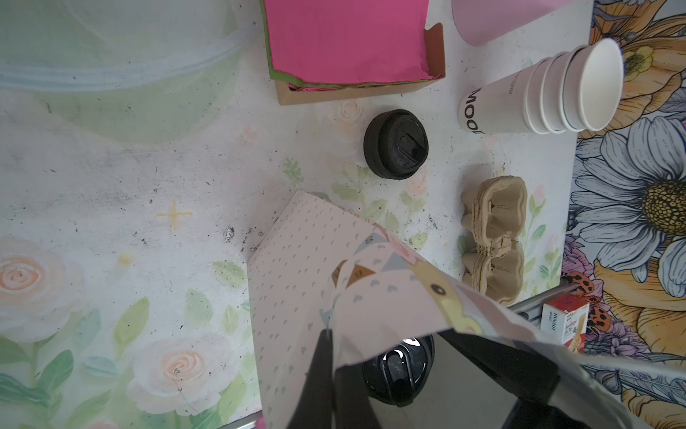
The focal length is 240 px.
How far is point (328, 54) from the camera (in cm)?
25.9
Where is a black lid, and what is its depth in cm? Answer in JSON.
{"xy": [396, 143], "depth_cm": 31.9}
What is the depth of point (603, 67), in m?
0.27
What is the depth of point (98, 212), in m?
0.24
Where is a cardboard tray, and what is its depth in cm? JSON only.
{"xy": [434, 54], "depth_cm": 31.4}
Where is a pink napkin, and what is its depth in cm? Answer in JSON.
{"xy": [351, 42], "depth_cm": 27.2}
